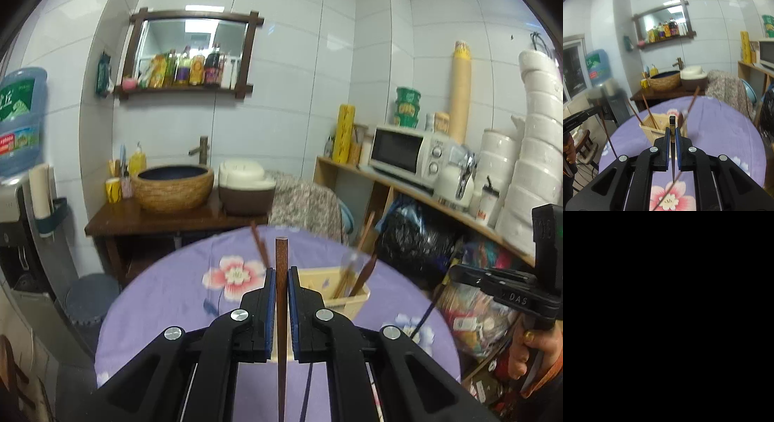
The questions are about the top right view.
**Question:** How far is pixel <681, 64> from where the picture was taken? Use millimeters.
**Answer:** 1100

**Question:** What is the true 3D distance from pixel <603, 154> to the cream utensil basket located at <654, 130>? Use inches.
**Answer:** 14.6

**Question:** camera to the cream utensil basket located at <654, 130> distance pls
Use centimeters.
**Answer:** 27.8

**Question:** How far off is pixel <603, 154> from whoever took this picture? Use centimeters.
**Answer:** 39.6

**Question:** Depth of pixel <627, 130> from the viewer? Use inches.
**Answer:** 21.4

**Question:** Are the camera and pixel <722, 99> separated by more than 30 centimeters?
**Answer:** Yes

